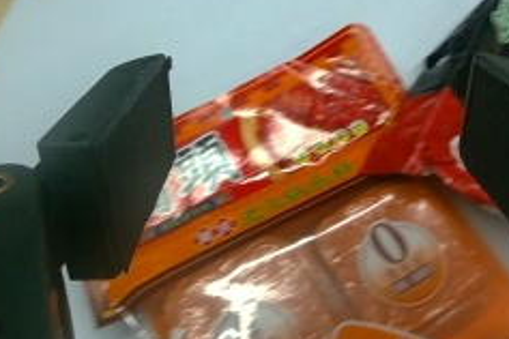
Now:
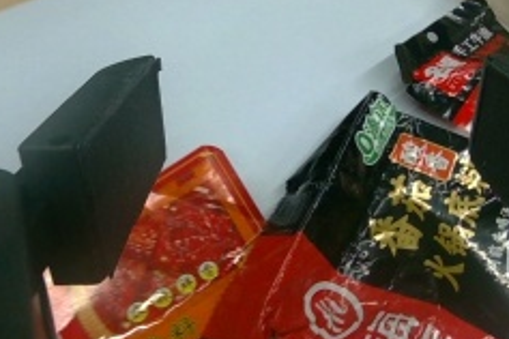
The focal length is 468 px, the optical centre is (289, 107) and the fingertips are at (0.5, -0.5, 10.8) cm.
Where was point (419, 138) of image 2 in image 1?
out of view
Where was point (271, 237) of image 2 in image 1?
[415, 100]
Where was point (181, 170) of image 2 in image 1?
[330, 46]
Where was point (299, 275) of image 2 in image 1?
[445, 124]
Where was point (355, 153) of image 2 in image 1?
[491, 32]
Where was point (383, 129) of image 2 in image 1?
out of view
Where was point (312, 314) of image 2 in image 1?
[458, 154]
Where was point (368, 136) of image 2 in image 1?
[504, 16]
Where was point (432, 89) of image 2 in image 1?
out of view
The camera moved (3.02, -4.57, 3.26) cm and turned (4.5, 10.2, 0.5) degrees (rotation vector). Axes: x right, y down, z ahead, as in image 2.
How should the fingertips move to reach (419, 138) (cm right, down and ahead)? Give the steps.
Same point in image 1: out of view, so can't triangulate
Estimated depth ≈ 25.7 cm
Right of the camera = (x − centre x) × depth / focal length = (419 − 289) × 25.7 / 468 = 7.1 cm
Down from the camera = (y − centre y) × depth / focal length = (138 − 107) × 25.7 / 468 = 1.7 cm
Offset = (right, down, depth) − fingertips = (7.1, 1.7, 25.7) − (0.5, -0.5, 10.8) = (6.6, 2.2, 14.9) cm
Between the fingers? no
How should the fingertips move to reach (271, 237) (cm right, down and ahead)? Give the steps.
Same point in image 1: (415, 100)
Lens distortion: small
Corrected for the turn = (415, 100) rotated by (-4.5, -10.2, -0.5) degrees = (329, 136)
Disparity in y = 136 − 237 = -101 px
Pixels from centre = 136 − 107 = 29 px
Depth = (focal length × move down − pixels from centre × move ahead) / disparity = (468 × (-4.57) − 29 × 3.26) / (-101) = (-2138.76 − 94.54) / (-101) = -2233.3 / (-101) = 22.1 cm
Right of the camera = (x − centre x) × depth / focal length = (271 − 289) × 22.1 / 468 = -0.8 cm
Down from the camera = (y − centre y) × depth / focal length = (237 − 107) × 22.1 / 468 = 6.1 cm
Offset = (right, down, depth) − fingertips = (-0.8, 6.1, 22.1) − (0.5, -0.5, 10.8) = (-1.3, 6.6, 11.3) cm
Between the fingers? no
